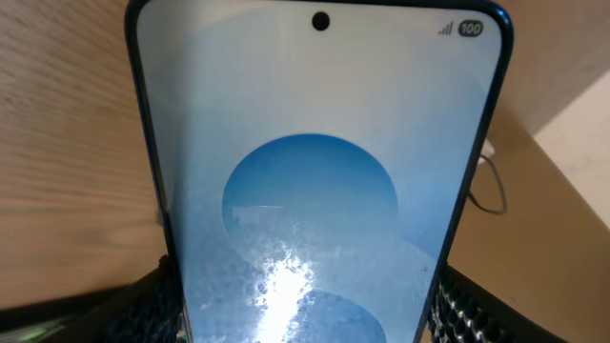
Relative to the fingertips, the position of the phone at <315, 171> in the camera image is higher.
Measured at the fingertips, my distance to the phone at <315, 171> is 40 mm.
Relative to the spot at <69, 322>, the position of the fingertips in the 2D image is higher.
